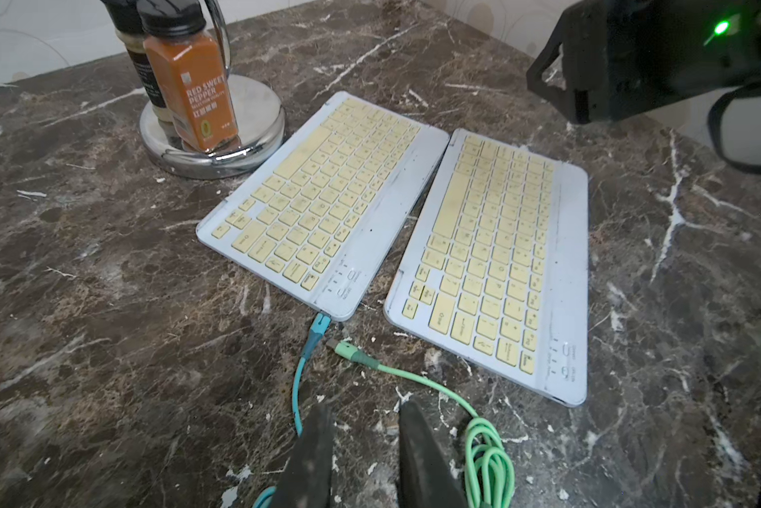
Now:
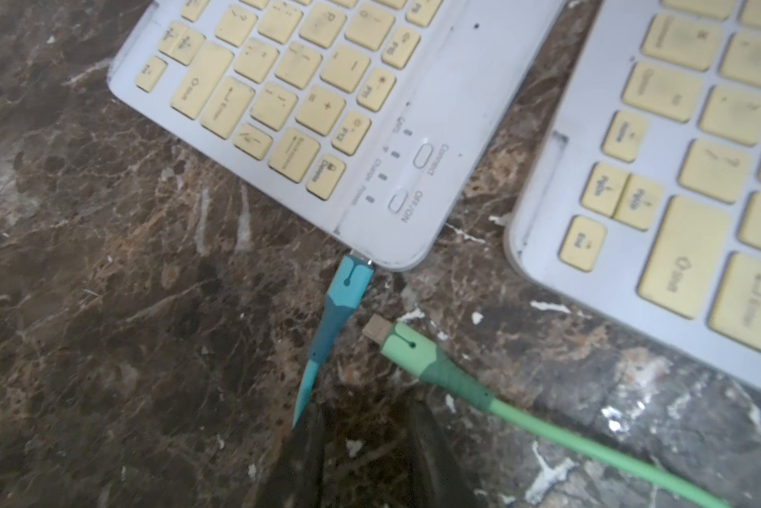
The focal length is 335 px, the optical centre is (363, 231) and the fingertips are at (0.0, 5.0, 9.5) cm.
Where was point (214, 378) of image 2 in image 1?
[248, 373]
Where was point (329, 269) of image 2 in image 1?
[309, 320]
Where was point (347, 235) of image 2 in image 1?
[319, 304]
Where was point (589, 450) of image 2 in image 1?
[416, 379]
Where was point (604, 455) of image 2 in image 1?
[422, 380]
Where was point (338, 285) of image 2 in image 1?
[316, 324]
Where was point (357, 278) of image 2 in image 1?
[324, 321]
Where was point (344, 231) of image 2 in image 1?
[318, 303]
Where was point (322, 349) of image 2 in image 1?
[306, 353]
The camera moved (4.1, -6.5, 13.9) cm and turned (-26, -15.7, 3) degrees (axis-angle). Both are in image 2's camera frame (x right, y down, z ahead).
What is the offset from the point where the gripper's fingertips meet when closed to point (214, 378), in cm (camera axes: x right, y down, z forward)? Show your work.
Same point in image 1: (248, 373)
Lens distortion: small
Without the rotation = (248, 373) rotated by (26, 15.7, -3) degrees = (353, 213)
Parallax in y = 213 - 378 = -165 px
Pixels from centre = 213 - 231 = -18 px
Depth = (focal length * move down - pixels from centre * move ahead) / parallax = (335 * (-6.5) - (-18) * 13.9) / (-165) = (-2177.5 - (-250.2)) / (-165) = -1927.3 / (-165) = 11.7 cm
Right of the camera: about -5.2 cm
Down from the camera: about 4.8 cm
From the fingertips = (right, down, depth) - fingertips = (-5.2, 4.8, 11.7) - (0.0, 5.0, 9.5) = (-5.2, -0.2, 2.2) cm
Between the fingers? no
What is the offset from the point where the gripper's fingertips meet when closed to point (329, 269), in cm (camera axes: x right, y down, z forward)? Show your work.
Same point in image 1: (309, 320)
Lens distortion: small
Without the rotation = (309, 320) rotated by (26, 15.7, -3) degrees = (404, 164)
Parallax in y = 164 - 269 = -105 px
Pixels from centre = 164 - 231 = -67 px
Depth = (focal length * move down - pixels from centre * move ahead) / parallax = (335 * (-6.5) - (-67) * 13.9) / (-105) = (-2177.5 - (-931.3)) / (-105) = -1246.2 / (-105) = 11.9 cm
Right of the camera = (x - centre x) * depth / focal length = (329 - 363) * 11.9 / 335 = -1.2 cm
Down from the camera = (y - centre y) * depth / focal length = (269 - 231) * 11.9 / 335 = 1.3 cm
From the fingertips = (right, down, depth) - fingertips = (-1.2, 1.3, 11.9) - (0.0, 5.0, 9.5) = (-1.2, -3.7, 2.4) cm
Between the fingers? no
